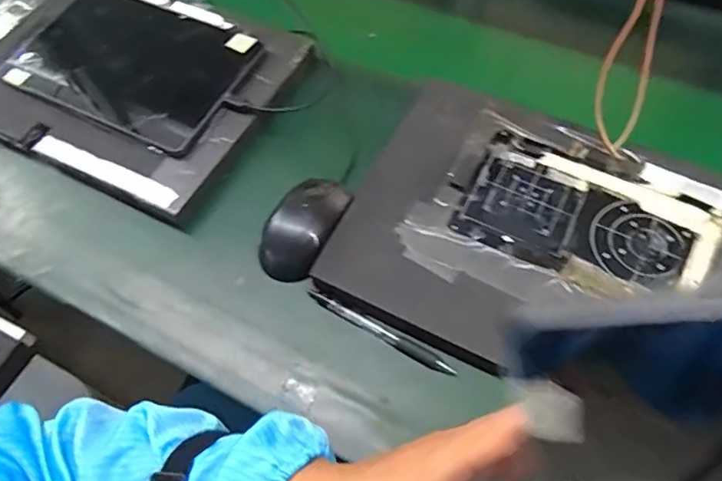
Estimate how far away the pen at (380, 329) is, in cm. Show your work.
Opposite edges: (309, 290), (456, 374)
Real span across the line of sight ≈ 14.6 cm
Span in pixels = √((456 − 309)² + (374 − 290)²) = 169 px
Focal length ≈ 520 px
Depth = focal length × real span / span in pixels = 520 × 14.6 / 169 = 44.9 cm
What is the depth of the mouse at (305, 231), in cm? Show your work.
Opposite edges: (327, 180), (270, 277)
Real span across the line of sight ≈ 10.6 cm
Span in pixels = √((327 − 270)² + (277 − 180)²) = 113 px
Depth = focal length × real span / span in pixels = 520 × 10.6 / 113 = 48.8 cm
